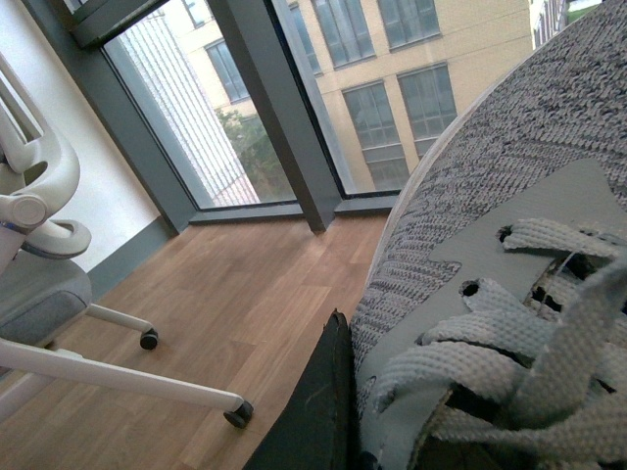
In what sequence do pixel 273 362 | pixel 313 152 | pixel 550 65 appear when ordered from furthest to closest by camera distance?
1. pixel 313 152
2. pixel 273 362
3. pixel 550 65

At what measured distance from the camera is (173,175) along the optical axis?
1.674 meters

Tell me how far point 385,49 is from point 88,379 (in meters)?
1.008

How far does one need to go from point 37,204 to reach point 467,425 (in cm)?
62.9

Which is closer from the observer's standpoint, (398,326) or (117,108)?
(398,326)

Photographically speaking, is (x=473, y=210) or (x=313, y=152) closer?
(x=473, y=210)

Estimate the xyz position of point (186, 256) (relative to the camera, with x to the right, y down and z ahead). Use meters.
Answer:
(-0.529, 0.065, 1.635)

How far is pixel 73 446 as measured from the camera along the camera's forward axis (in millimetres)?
936

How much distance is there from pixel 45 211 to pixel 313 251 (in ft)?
2.824

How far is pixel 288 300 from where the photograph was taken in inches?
44.47

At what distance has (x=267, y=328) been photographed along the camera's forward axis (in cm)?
104.6

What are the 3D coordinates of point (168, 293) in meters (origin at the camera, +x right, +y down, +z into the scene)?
(-0.532, 0.193, 1.429)

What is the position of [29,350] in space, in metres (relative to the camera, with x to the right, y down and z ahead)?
(-0.401, 0.155, 0.548)

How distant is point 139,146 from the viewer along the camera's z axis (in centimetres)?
155.6

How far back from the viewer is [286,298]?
114.4cm

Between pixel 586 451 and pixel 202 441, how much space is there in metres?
0.894

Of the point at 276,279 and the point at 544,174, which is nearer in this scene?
the point at 544,174

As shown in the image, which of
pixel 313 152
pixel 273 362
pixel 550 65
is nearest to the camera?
pixel 550 65

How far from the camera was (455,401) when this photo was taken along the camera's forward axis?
0.062 meters

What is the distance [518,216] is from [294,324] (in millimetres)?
972

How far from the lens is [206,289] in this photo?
1.351m

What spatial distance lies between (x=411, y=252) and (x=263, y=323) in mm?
1022

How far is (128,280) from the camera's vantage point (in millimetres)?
1643
